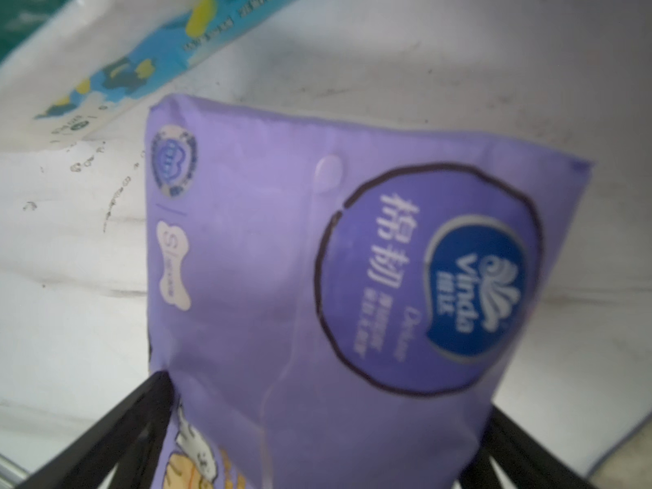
Is the spot at (x=110, y=238) in excess of 20cm from the lens? Yes or no? no
Depth check: which is nearer the camera, the spot at (x=550, y=103) or the spot at (x=39, y=366)? the spot at (x=550, y=103)
How far back from the lens is the spot at (x=112, y=390)? ~14.7cm
Guess how far the spot at (x=628, y=206) is from the lens. ~10.8cm
